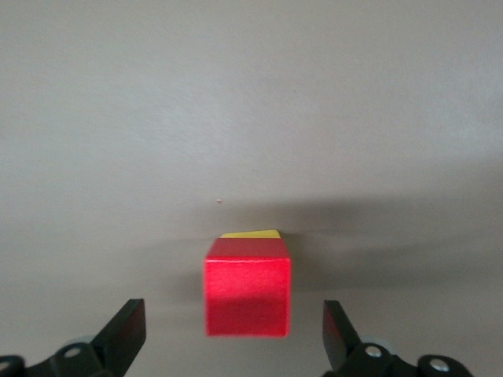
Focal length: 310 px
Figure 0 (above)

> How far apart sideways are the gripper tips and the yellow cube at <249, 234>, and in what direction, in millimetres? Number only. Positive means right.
+6
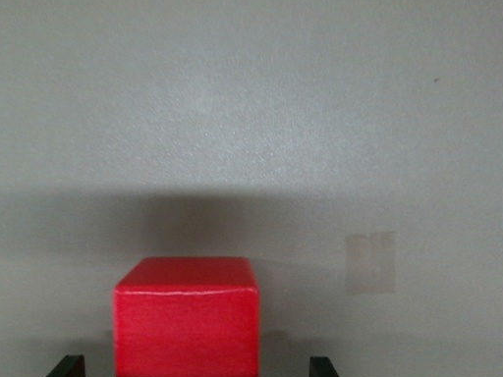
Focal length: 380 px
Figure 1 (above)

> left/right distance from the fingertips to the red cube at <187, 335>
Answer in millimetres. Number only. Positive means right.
-2
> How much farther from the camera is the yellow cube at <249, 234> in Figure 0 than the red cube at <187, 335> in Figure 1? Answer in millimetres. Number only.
136
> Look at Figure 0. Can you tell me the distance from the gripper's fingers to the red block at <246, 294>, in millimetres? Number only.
18
